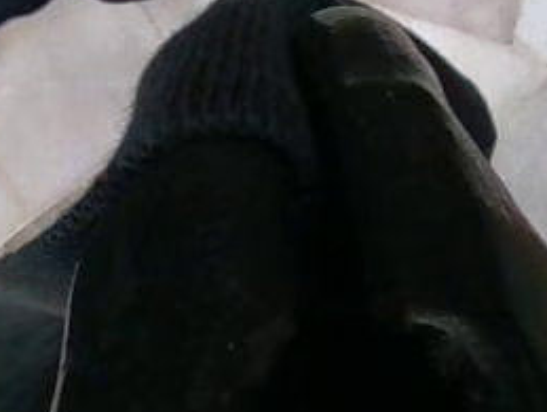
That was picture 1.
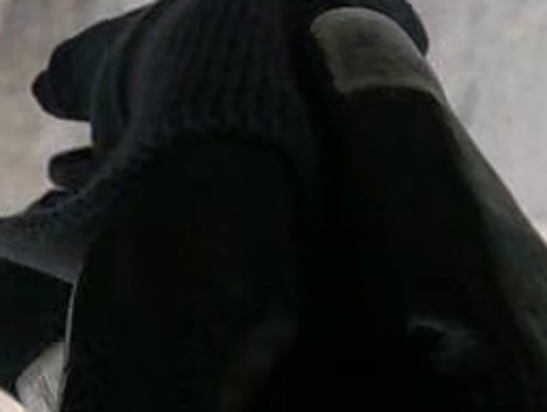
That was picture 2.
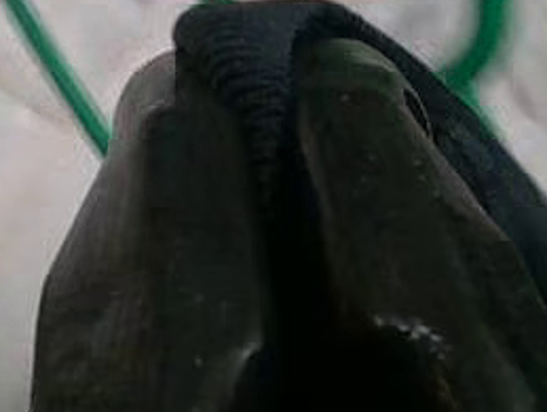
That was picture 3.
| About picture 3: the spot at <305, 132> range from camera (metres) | 0.069 |
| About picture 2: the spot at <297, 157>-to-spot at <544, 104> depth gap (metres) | 0.568 |
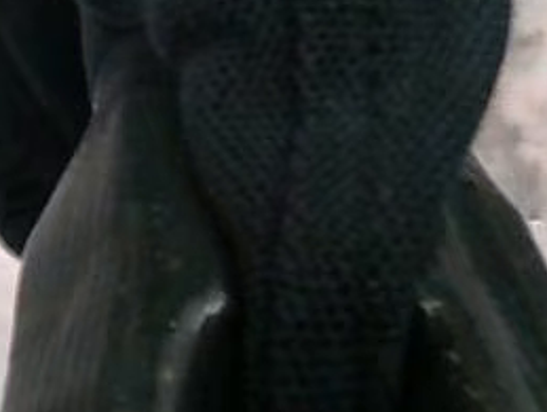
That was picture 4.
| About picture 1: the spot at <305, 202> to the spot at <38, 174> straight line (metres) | 0.613 |
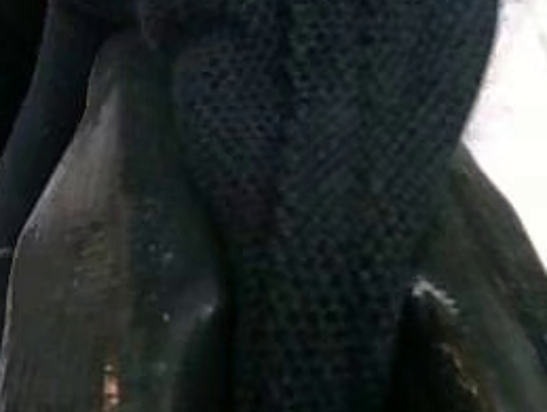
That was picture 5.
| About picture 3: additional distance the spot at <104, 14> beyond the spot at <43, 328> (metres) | 0.820 |
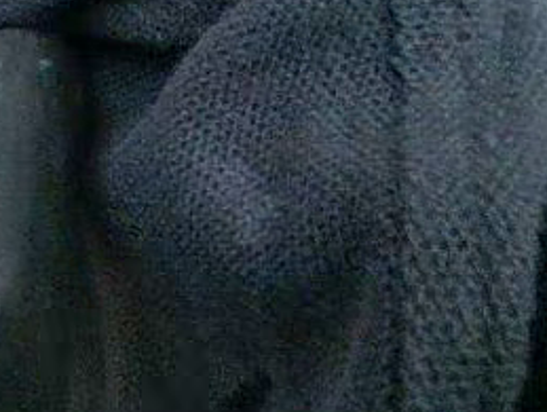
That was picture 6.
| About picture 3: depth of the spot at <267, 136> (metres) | 0.071 |
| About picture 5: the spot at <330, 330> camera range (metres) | 0.058 |
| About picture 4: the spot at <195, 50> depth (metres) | 0.061 |
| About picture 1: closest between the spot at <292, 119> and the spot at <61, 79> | spot at <292, 119> |
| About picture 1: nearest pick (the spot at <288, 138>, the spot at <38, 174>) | spot at <288, 138> |
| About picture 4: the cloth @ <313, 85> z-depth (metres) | 0.056 |
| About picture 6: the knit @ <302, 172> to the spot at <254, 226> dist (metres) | 0.007 |
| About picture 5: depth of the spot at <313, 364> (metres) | 0.059 |
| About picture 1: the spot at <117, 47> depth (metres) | 0.664 |
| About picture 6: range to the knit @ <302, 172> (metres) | 0.064 |
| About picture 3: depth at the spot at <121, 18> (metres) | 0.889 |
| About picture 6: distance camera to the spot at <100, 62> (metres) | 0.083 |
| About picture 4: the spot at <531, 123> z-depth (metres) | 0.997 |
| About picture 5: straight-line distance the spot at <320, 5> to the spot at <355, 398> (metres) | 0.026 |
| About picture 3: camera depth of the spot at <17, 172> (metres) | 0.820 |
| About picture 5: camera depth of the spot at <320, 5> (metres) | 0.056 |
